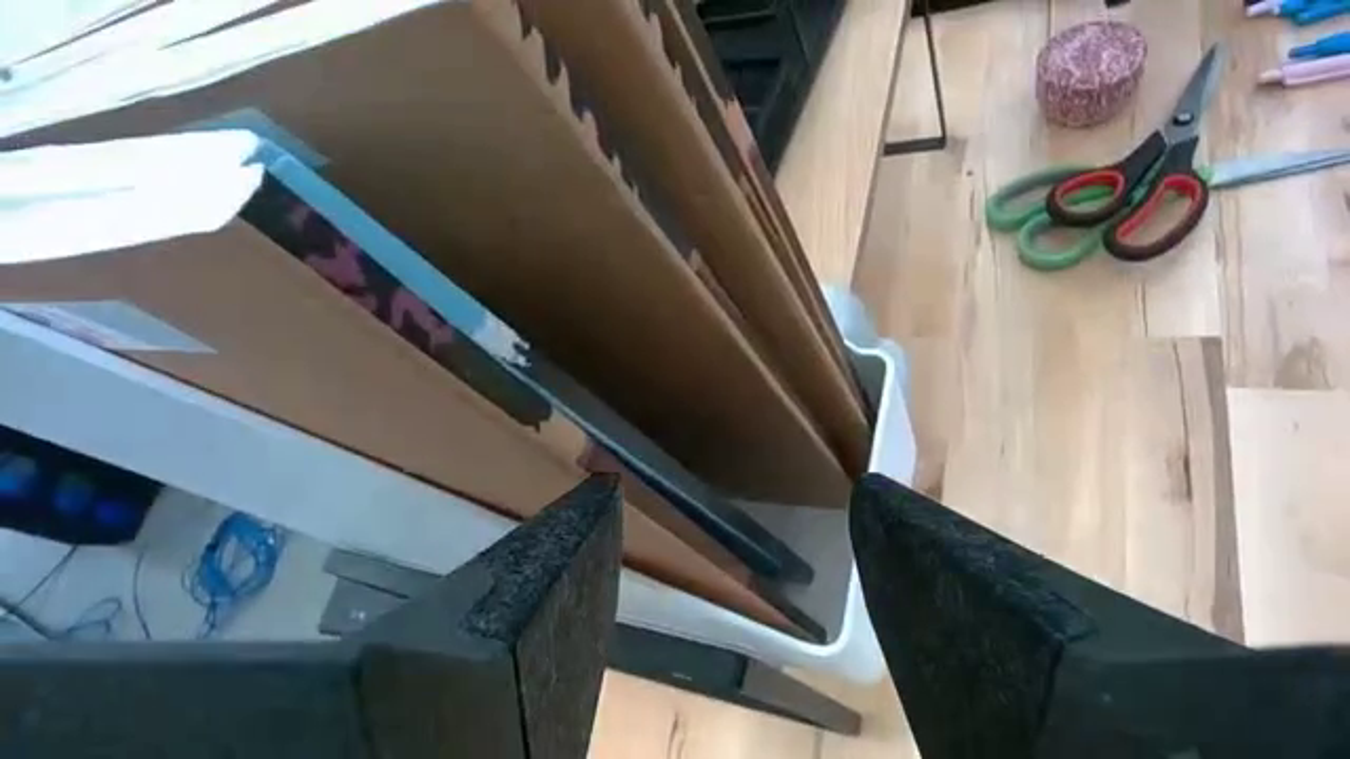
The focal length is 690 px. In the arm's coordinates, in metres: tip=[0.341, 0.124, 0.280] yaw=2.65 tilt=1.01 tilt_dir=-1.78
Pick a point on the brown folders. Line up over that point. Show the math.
Brown folders: at (633, 275)
Going straight down, the gripper lands at: (854, 631)
Gap right in the picture ≈ -0.011 m
Gap up in the picture ≈ 0.036 m
Picture right, in the arm's axes = (cos(yaw), sin(yaw)) = (cos(2.65), sin(2.65)) = (-0.882, 0.472)
Picture up, in the arm's axes = (-sin(yaw), cos(yaw)) = (-0.472, -0.882)
Move = gap right × picture right + gap up × picture up = -0.011 × (-0.882, 0.472) + 0.036 × (-0.472, -0.882) = (-0.007, -0.037) m
New position = tip + move = (0.341, 0.124) + (-0.007, -0.037) = (0.334, 0.087) m
Distance to move = √((-0.007)² + (-0.037)²) = 0.038 m
Lined up to begin with (within 0.02 m)? 0.038 ≥ 0.02, so no
